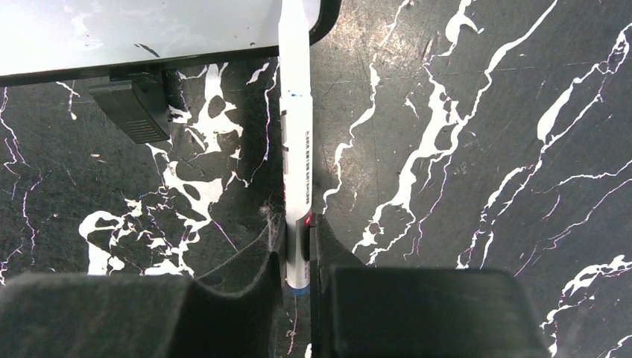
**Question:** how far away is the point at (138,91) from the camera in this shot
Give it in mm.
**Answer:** Roughly 101 mm

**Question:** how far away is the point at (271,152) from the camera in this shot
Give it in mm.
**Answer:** Roughly 148 mm

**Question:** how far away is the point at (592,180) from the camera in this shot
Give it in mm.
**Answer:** Roughly 176 mm

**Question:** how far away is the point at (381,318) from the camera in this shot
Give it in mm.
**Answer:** Roughly 31 mm

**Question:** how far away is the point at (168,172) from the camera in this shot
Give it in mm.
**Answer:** Roughly 147 mm

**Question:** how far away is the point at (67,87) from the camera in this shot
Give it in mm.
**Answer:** Roughly 127 mm

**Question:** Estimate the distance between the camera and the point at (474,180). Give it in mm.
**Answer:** Roughly 168 mm

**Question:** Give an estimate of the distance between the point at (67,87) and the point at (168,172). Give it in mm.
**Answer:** Roughly 50 mm

